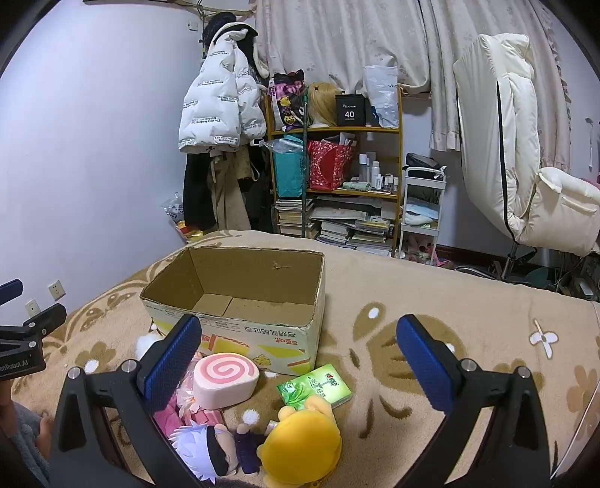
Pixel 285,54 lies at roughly 104.1 cm from the camera.
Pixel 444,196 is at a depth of 112.0 cm.
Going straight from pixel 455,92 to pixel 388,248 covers 90.2 cm.
